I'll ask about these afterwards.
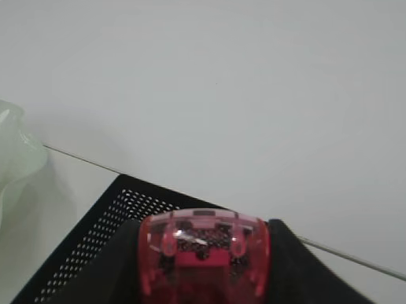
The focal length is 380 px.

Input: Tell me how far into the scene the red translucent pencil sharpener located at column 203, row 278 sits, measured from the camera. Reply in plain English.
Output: Maybe 97 millimeters.
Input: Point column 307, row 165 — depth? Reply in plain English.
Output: Point column 307, row 165 sits about 310 millimeters away.
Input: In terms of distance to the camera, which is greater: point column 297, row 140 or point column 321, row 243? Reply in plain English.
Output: Point column 297, row 140 is more distant.
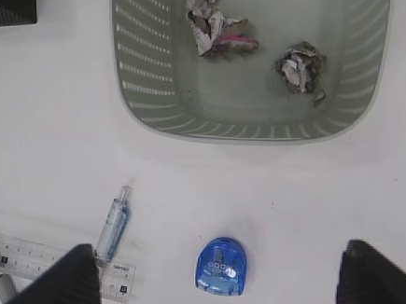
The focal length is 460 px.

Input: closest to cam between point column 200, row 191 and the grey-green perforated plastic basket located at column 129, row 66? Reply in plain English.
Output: The grey-green perforated plastic basket located at column 129, row 66 is nearer the lens.
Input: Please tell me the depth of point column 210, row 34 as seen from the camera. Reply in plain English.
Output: It's 322 millimeters away.
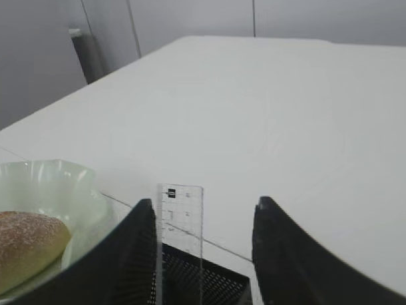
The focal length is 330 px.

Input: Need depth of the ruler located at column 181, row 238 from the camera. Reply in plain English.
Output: Looks like 182 millimeters.
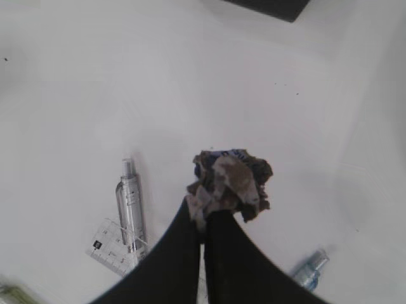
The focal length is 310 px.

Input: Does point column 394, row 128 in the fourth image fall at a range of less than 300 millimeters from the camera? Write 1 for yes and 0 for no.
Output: 1
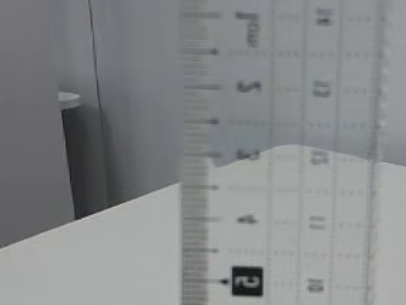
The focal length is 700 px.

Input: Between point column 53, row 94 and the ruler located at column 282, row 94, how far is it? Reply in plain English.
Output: Best guess: 1318 millimeters.
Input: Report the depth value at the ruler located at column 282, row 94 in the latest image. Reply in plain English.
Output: 102 millimeters, roughly.
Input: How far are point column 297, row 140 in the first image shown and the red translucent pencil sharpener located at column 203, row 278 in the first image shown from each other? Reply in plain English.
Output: About 253 millimeters.
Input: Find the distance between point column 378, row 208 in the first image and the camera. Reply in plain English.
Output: Roughly 272 millimeters.
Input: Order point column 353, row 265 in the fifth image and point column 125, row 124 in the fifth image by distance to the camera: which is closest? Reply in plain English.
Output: point column 353, row 265 in the fifth image
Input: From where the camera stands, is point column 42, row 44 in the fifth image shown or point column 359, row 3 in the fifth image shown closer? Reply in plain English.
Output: Point column 359, row 3 in the fifth image shown sits closer.
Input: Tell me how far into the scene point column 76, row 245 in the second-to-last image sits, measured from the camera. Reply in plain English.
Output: 227 millimeters, roughly.
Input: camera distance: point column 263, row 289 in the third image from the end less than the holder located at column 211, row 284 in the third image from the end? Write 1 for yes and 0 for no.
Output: 1
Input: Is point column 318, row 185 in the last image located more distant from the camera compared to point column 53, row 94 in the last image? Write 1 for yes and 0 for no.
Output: 0
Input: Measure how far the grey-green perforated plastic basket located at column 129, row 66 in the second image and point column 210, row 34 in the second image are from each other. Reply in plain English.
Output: It comes to 68 millimeters.
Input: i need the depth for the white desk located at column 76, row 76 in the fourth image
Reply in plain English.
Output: Looks like 213 millimeters.
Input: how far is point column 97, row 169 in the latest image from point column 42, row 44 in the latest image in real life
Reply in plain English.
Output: They're about 404 millimeters apart.
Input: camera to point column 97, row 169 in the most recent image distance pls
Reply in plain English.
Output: I'd say 1670 millimeters.
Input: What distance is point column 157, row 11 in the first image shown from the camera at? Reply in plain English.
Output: Approximately 567 millimeters.
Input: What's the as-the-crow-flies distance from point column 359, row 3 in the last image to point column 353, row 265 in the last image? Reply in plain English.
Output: Roughly 39 millimeters in a straight line.
